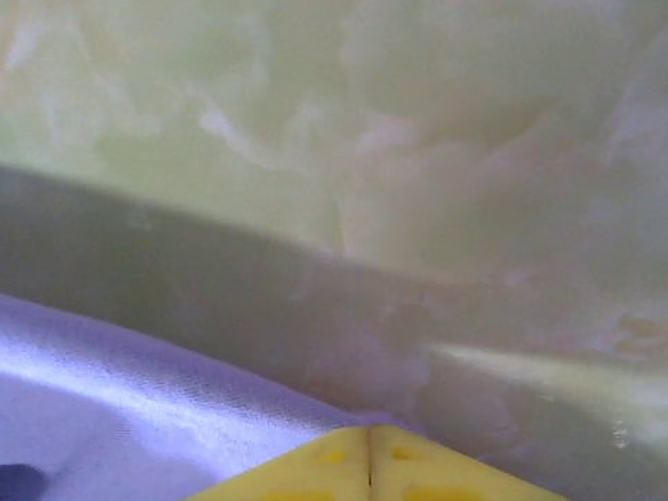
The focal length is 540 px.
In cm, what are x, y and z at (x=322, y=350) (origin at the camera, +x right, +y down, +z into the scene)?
(-0.2, 2.2, 12.0)

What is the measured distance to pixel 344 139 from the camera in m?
0.105

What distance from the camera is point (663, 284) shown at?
0.097m

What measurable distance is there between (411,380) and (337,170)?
0.156 ft

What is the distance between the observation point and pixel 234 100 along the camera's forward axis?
0.109 m

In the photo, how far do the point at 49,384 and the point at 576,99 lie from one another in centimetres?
12.5

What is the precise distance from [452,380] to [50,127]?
0.104 metres

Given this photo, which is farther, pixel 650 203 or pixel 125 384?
pixel 125 384

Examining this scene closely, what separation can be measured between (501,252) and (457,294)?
0.012 m

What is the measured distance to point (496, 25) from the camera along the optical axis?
9.2cm

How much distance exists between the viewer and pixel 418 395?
11.7cm

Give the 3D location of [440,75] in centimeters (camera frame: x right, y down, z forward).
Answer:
(1.9, -3.2, 9.7)

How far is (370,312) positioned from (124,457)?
0.233ft

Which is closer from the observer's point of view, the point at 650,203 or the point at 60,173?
the point at 650,203

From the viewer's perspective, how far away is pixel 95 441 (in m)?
0.133

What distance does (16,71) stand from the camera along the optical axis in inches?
4.75

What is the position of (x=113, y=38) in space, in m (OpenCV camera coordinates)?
(-0.045, -0.044, 0.112)

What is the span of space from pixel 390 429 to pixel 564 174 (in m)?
0.055

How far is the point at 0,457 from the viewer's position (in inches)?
5.63

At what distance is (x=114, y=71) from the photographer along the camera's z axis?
114 millimetres
